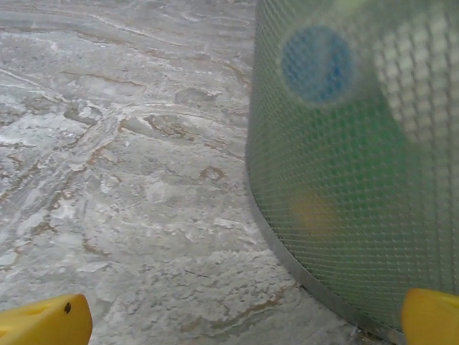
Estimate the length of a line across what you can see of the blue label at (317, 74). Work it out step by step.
True size ~ 2.1 cm
Opposite edges: (312, 26), (320, 102)
Apparent size = sqrt((320 - 312)**2 + (102 - 26)**2) = 76 px
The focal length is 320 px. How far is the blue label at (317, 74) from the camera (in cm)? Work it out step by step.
Depth = focal length * true size / apparent size = 320 * 2.1 / 76 = 8.8 cm
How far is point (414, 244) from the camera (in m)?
0.095
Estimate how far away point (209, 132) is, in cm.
22.6
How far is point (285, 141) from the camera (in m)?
0.123
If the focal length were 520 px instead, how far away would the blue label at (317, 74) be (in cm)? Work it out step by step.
Depth = focal length * true size / apparent size = 520 * 2.1 / 76 = 14.4 cm
